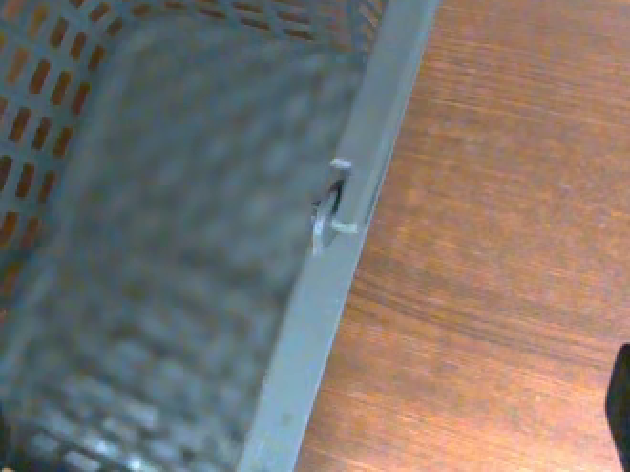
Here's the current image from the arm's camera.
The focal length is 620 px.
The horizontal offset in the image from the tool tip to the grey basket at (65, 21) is 7 inches to the left.
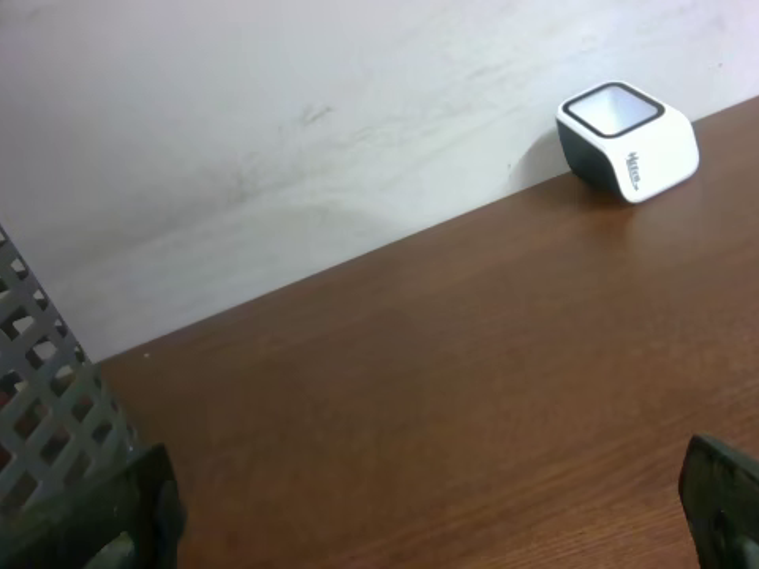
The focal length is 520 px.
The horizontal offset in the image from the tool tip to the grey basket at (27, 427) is 9 inches to the left.
